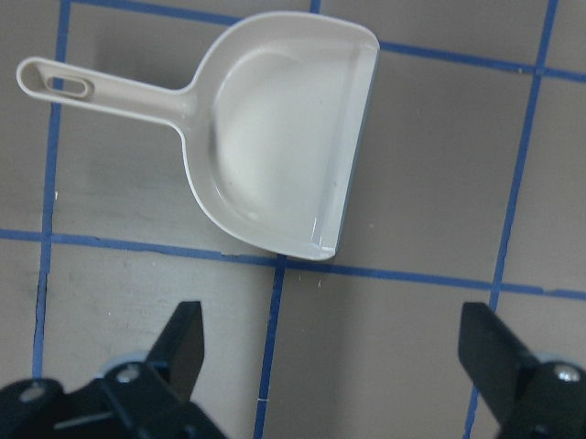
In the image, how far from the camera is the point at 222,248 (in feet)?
1.453

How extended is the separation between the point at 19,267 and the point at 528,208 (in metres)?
0.541

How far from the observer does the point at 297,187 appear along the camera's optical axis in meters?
0.436

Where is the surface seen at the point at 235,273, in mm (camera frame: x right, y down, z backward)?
(-64, 57, -444)

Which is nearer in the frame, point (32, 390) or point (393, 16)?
point (32, 390)

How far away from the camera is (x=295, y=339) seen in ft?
1.477

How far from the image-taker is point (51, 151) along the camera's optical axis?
425mm

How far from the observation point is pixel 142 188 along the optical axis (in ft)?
1.423

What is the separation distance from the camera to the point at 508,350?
4.35 inches

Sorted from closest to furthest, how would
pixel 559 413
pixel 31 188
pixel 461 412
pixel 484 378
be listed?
pixel 559 413 < pixel 484 378 < pixel 31 188 < pixel 461 412

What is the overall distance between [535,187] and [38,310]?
21.36 inches

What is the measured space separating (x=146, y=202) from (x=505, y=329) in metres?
0.383

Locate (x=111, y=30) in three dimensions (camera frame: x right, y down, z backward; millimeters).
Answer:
(-188, -190, -428)

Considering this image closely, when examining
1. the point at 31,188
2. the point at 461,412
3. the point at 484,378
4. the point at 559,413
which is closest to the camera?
the point at 559,413

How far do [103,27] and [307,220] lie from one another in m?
0.284

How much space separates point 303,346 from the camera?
17.76 inches

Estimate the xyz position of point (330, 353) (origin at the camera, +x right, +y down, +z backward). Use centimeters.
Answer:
(3.6, 14.5, -45.3)

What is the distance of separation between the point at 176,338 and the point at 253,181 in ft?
1.064

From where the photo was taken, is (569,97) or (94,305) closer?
(94,305)

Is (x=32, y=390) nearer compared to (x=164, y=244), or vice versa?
(x=32, y=390)

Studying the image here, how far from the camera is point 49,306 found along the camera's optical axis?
42.9cm

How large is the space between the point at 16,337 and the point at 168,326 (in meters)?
0.402

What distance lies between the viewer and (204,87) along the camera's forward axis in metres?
0.407
